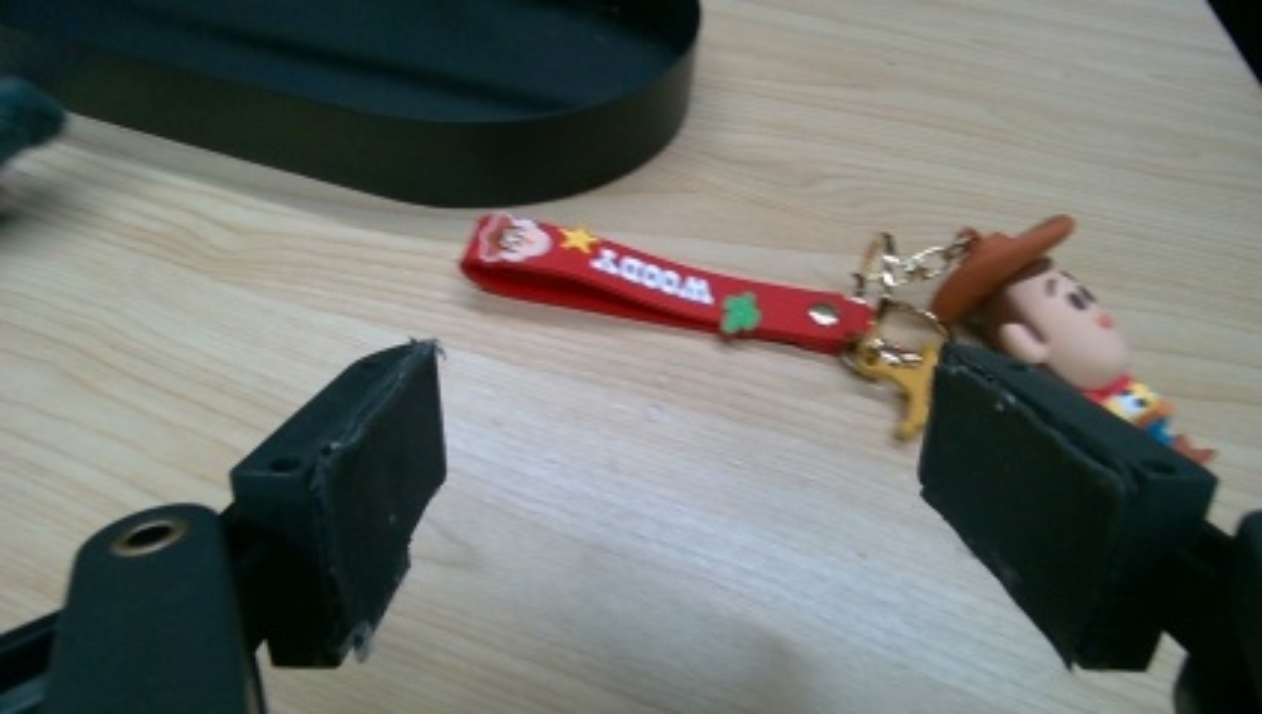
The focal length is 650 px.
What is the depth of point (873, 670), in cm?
12.1
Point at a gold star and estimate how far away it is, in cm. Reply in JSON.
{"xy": [581, 239], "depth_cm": 17.2}
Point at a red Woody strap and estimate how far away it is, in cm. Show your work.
Position in the image: (537, 260)
Opposite edges: (468, 247), (868, 327)
Size in the image = √((868 - 468)² + (327 - 247)²) = 408 px
Actual size ≈ 10.6 cm
Distance = focal length × actual size / size in the image = 650 × 10.6 / 408 = 16.9 cm
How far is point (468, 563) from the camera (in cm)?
13.0
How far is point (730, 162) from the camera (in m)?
0.222
